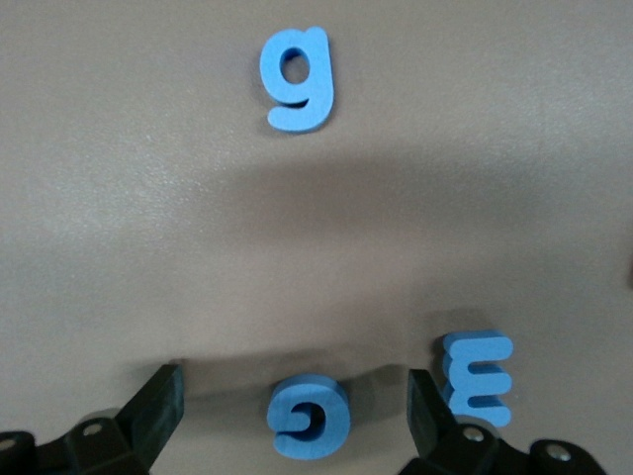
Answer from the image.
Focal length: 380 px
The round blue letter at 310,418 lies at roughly 14.6 centimetres from the camera.
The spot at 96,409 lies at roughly 14.8 centimetres from the camera.
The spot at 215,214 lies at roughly 14.0 centimetres from the camera.
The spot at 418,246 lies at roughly 14.4 centimetres from the camera.
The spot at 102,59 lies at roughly 13.2 centimetres from the camera.
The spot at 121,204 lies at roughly 13.8 centimetres from the camera.
